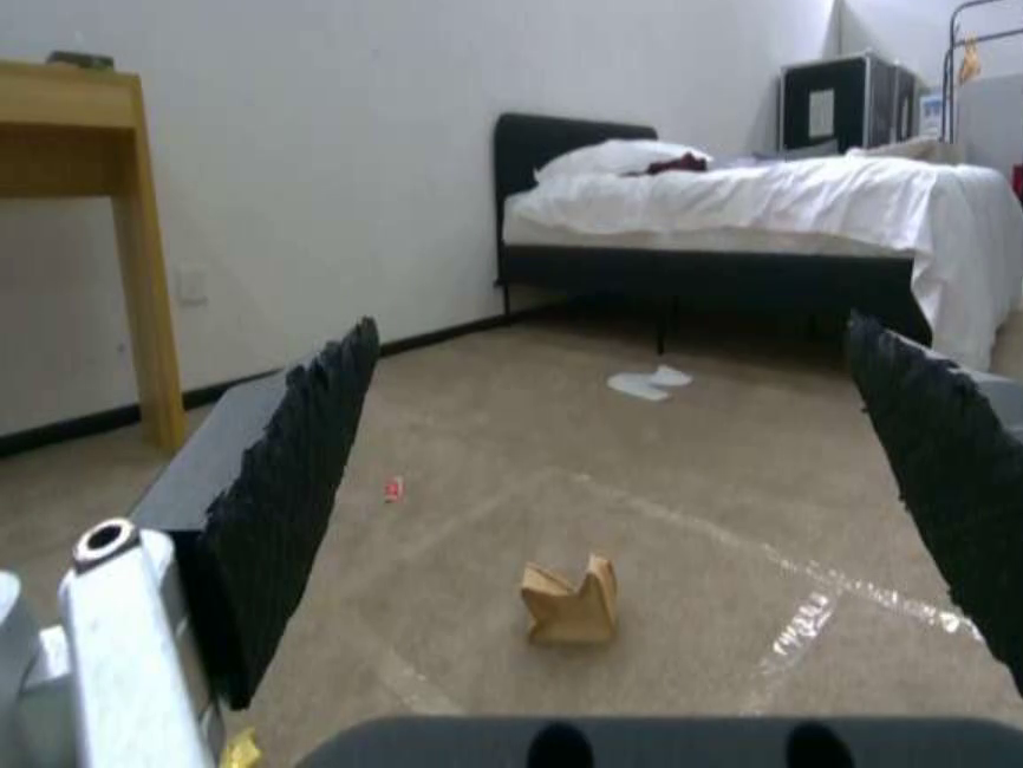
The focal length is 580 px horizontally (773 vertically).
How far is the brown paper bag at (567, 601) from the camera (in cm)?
90.5
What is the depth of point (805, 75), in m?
5.09
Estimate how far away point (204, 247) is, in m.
2.02
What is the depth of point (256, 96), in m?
2.12
